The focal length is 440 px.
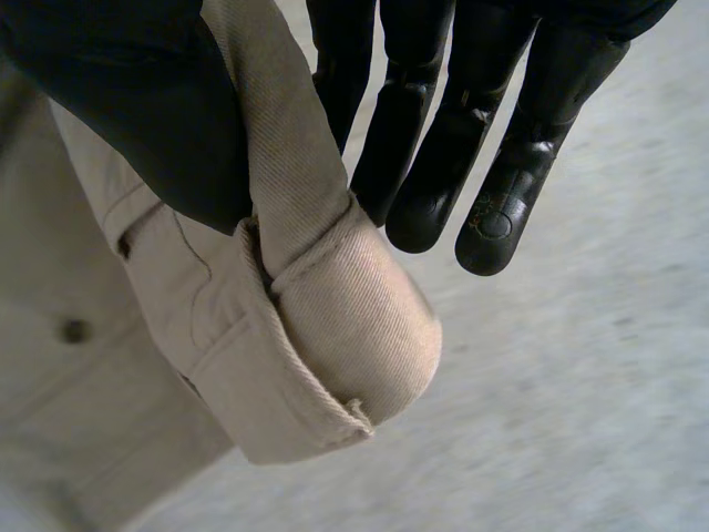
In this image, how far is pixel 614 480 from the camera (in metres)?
0.600

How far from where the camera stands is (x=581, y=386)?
2.036ft

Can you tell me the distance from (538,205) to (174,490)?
2.075 ft

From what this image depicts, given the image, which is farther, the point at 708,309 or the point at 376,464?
the point at 708,309

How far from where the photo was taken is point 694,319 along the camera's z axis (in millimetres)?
673

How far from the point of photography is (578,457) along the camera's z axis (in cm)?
59.9

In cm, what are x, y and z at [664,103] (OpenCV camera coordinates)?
(54.3, -27.5, 74.9)

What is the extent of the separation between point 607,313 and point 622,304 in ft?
0.098

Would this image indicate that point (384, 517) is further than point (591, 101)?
No

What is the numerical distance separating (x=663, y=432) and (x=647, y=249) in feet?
0.898

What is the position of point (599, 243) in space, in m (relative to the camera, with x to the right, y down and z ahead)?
(0.386, -0.030, 0.673)

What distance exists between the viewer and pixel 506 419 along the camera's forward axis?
593 mm

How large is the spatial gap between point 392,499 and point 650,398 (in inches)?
16.10

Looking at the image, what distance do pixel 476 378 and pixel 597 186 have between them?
1.214 feet

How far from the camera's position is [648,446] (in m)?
0.619

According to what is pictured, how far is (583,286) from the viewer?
0.653 meters

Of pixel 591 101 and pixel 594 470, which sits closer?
pixel 594 470

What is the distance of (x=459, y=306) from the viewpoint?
61.5 cm

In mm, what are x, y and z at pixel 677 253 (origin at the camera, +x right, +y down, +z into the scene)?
(523, -15, 692)

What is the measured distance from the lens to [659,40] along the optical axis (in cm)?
77.5

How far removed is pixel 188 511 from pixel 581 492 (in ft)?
1.680
